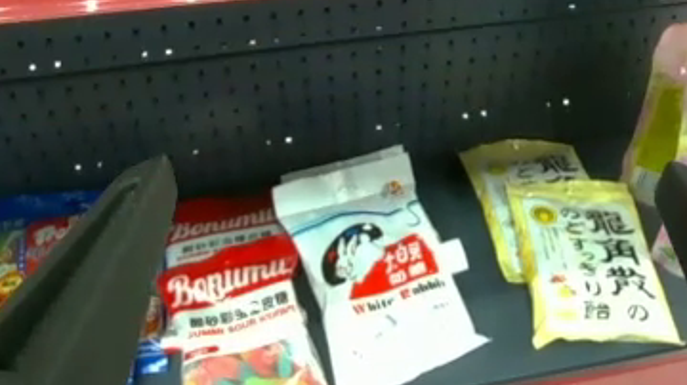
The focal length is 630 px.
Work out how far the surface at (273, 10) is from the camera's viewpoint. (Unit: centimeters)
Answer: 58.2
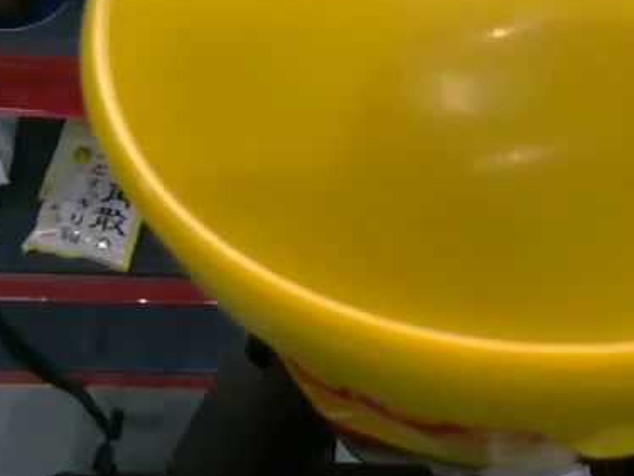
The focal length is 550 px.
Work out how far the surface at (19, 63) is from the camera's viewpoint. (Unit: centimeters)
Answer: 35.6
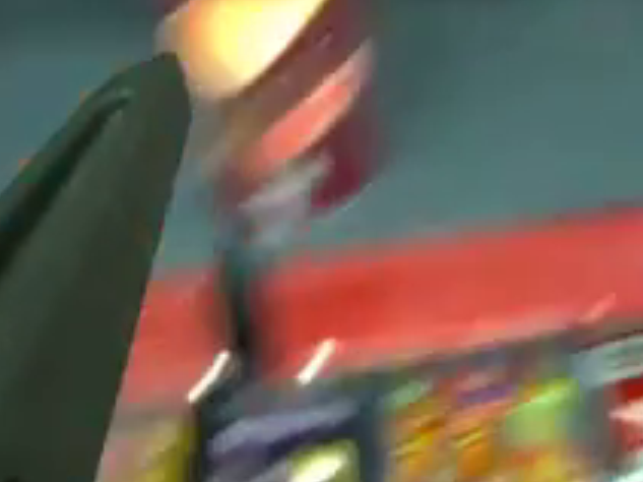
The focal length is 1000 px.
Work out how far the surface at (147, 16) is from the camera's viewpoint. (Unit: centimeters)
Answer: 46.3
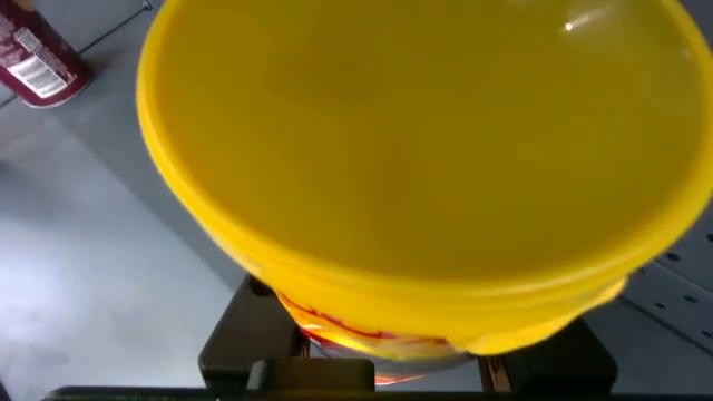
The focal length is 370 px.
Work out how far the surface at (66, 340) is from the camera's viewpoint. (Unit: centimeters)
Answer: 24.0
